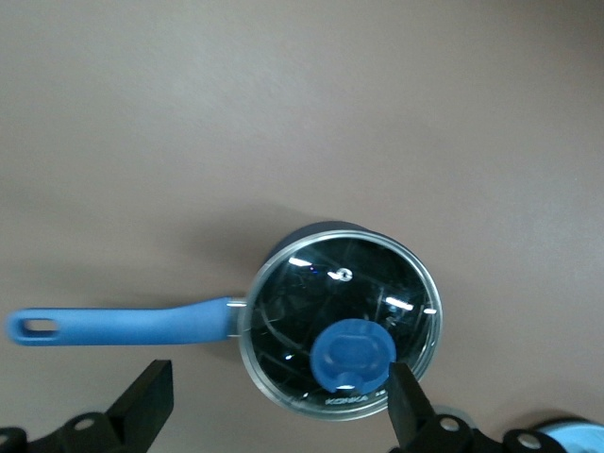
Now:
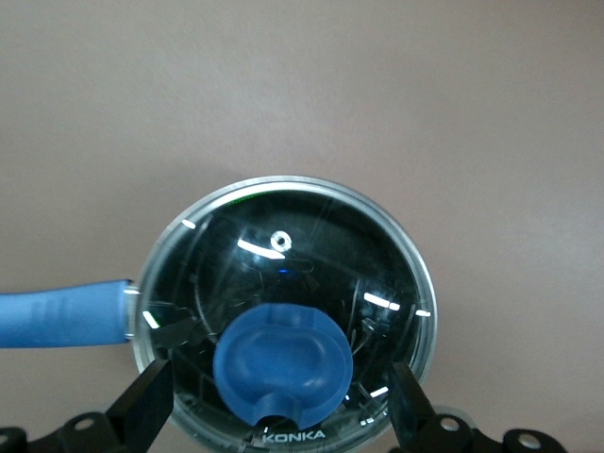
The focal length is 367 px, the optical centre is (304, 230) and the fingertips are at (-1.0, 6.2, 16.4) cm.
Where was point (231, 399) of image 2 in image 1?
[320, 377]
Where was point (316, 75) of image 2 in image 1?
[352, 137]
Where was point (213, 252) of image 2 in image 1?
[295, 282]
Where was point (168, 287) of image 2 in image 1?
[267, 304]
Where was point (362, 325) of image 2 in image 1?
[386, 321]
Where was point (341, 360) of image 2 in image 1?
[387, 353]
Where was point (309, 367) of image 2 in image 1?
[367, 357]
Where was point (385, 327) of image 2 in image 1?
[403, 324]
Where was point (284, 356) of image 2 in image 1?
[352, 350]
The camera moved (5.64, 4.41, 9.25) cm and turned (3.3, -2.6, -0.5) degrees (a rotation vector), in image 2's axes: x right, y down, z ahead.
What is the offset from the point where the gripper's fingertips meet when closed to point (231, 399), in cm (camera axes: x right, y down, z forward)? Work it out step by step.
Same point in image 1: (320, 377)
Lens distortion: small
With the camera's turn undone = (320, 377) rotated by (-3.3, 2.6, 0.5) degrees = (336, 403)
Shift in x = 336 - 231 = 105 px
Pixels from centre = 336 - 304 = 32 px
Depth = (focal length · move right - pixels from centre · move ahead) / shift = (367 · 5.64 - 32 · 9.25) / 105 = (2069.88 - 296) / 105 = 1773.88 / 105 = 16.9 cm
Right of the camera = (x - centre x) · depth / focal length = (231 - 304) · 16.9 / 367 = -3.4 cm
Down from the camera = (y - centre y) · depth / focal length = (399 - 230) · 16.9 / 367 = 7.8 cm
From the fingertips = (right, down, depth) - fingertips = (-3.4, 7.8, 16.9) - (-1.0, 6.2, 16.4) = (-2.4, 1.6, 0.5) cm
If I closed now, would that point be between the fingertips? maybe
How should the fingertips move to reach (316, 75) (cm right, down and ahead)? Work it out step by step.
Same point in image 1: (352, 137)
Lens distortion: small
With the camera's turn undone = (352, 137) rotated by (-3.3, 2.6, 0.5) degrees = (369, 159)
Shift in y = 159 - 75 = 84 px
Pixels from centre = 159 - 230 = -71 px
Depth = (focal length · move down - pixels from centre · move ahead) / shift = (367 · 4.41 - (-71) · 9.25) / 84 = (1618.47 - (-656.75)) / 84 = 2275.22 / 84 = 27.1 cm
Right of the camera = (x - centre x) · depth / focal length = (316 - 304) · 27.1 / 367 = 0.9 cm
Down from the camera = (y - centre y) · depth / focal length = (75 - 230) · 27.1 / 367 = -11.4 cm
From the fingertips = (right, down, depth) - fingertips = (0.9, -11.4, 27.1) - (-1.0, 6.2, 16.4) = (1.9, -17.6, 10.7) cm
If I closed now, would that point be between the fingertips? no
